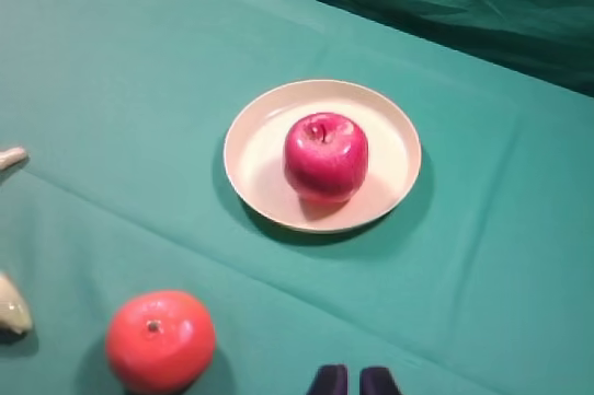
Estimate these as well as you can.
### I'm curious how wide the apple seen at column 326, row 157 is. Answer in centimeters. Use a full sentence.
The span of the apple seen at column 326, row 157 from edge to edge is 7.0 centimeters.

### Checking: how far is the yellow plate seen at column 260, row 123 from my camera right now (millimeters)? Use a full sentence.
The yellow plate seen at column 260, row 123 sits 537 millimeters from the camera.

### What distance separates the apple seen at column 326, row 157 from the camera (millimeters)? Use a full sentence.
In this image, the depth of the apple seen at column 326, row 157 is roughly 440 millimeters.

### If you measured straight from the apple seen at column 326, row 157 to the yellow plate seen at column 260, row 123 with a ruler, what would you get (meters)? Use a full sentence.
The distance of the apple seen at column 326, row 157 from the yellow plate seen at column 260, row 123 is about 0.129 meters.

